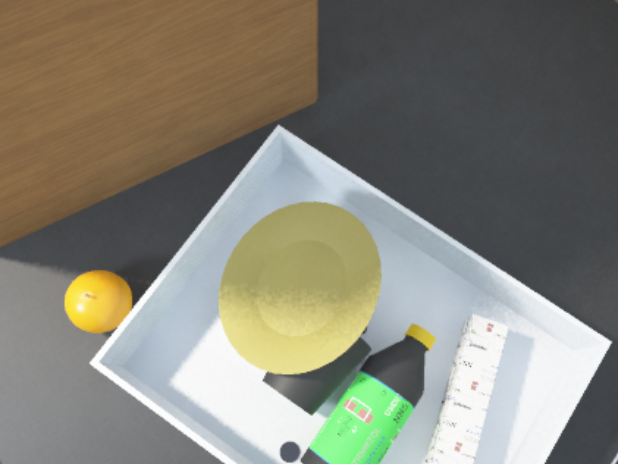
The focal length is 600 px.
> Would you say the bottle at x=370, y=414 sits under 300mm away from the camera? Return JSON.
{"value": false}
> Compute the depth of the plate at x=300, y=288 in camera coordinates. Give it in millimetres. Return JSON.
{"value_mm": 584}
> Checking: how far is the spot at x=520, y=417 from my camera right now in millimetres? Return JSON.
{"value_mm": 614}
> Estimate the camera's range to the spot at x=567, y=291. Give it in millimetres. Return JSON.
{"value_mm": 656}
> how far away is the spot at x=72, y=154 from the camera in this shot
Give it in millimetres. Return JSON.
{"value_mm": 588}
